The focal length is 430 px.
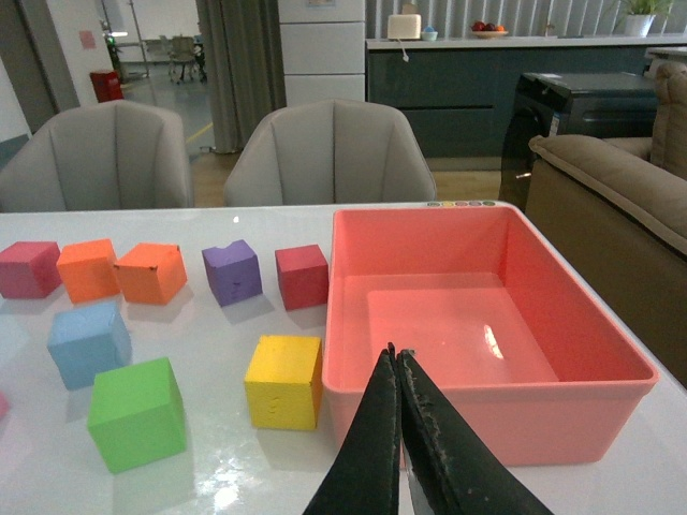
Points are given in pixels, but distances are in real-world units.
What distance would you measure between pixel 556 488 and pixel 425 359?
172 mm

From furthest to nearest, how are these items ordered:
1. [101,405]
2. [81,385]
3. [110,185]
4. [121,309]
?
1. [110,185]
2. [121,309]
3. [81,385]
4. [101,405]

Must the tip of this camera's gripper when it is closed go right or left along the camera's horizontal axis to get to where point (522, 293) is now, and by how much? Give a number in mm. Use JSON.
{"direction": "right", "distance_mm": 216}

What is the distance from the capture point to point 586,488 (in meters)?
0.345

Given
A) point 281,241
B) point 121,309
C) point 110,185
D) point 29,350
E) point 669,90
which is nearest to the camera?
point 29,350

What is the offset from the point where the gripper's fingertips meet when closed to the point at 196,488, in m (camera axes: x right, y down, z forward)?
(-0.130, 0.166, 0.252)

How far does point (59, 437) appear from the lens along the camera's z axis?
399 millimetres

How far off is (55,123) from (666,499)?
1.301m

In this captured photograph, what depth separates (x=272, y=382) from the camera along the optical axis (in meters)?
0.365

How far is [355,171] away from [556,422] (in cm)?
80.7

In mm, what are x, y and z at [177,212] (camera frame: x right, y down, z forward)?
(-331, -99, 847)

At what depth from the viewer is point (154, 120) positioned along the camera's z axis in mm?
1029

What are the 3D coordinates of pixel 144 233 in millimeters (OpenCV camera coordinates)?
(-363, -53, 772)

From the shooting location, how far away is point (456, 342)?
497 millimetres

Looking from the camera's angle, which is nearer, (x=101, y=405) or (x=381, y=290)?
(x=101, y=405)

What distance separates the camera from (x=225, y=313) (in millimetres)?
559

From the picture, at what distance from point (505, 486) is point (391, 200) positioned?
0.966 metres

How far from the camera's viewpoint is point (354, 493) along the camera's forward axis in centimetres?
6.0

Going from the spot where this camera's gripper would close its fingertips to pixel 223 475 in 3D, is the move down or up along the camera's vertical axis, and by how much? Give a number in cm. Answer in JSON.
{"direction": "down", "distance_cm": 16.0}

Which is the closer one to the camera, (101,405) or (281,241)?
(101,405)

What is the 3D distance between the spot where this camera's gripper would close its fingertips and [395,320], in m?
0.441

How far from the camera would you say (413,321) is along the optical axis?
53.2 centimetres

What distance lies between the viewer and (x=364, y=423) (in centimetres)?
7.4

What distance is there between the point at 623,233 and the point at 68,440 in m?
1.265

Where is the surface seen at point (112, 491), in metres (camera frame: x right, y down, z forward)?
(-0.193, 0.191, 0.352)

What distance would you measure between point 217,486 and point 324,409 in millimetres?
116

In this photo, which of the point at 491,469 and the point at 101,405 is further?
the point at 101,405
